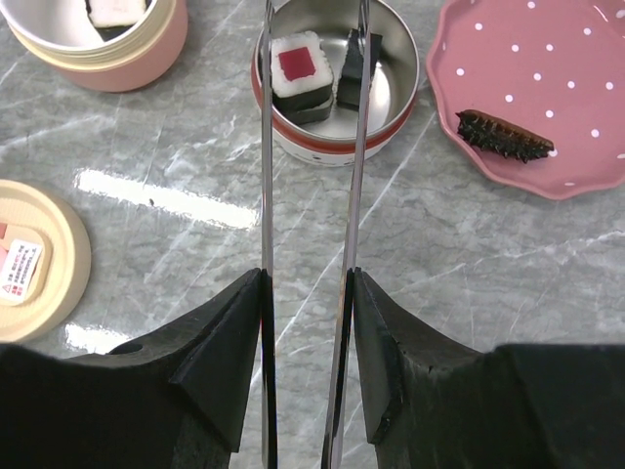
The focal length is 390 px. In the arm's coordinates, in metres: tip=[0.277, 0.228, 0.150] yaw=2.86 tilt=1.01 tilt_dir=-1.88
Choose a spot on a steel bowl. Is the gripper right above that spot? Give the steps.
Steel bowl: pixel (398, 112)
Going straight down, the gripper lands at: (307, 281)
Error right in the image ≈ 0.065 m
Error up in the image ≈ 0.120 m
Image right, in the arm's axes = (cos(yaw), sin(yaw)) = (cos(2.86), sin(2.86)) = (-0.961, 0.278)
Image up, in the arm's axes = (-sin(yaw), cos(yaw)) = (-0.278, -0.961)
Move = error right · image right + error up · image up = 0.065 · (-0.961, 0.278) + 0.120 · (-0.278, -0.961) = (-0.096, -0.097) m
New position = tip + move = (0.277, 0.228) + (-0.096, -0.097) = (0.181, 0.131) m
Distance to move = √((-0.096)² + (-0.097)²) = 0.136 m
Lined up (within 0.02 m)? 0.136 ≥ 0.02, so no
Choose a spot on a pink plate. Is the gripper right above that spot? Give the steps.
Pink plate: pixel (547, 59)
Going straight down, the gripper lands at: (307, 281)
Error right in the image ≈ 0.197 m
Error up in the image ≈ 0.182 m
Image right, in the arm's axes = (cos(yaw), sin(yaw)) = (cos(2.86), sin(2.86)) = (-0.961, 0.278)
Image up, in the arm's axes = (-sin(yaw), cos(yaw)) = (-0.278, -0.961)
Move = error right · image right + error up · image up = 0.197 · (-0.961, 0.278) + 0.182 · (-0.278, -0.961) = (-0.240, -0.120) m
New position = tip + move = (0.277, 0.228) + (-0.240, -0.120) = (0.037, 0.108) m
Distance to move = √((-0.240)² + (-0.120)²) = 0.268 m
Lined up (within 0.02 m)? 0.268 ≥ 0.02, so no
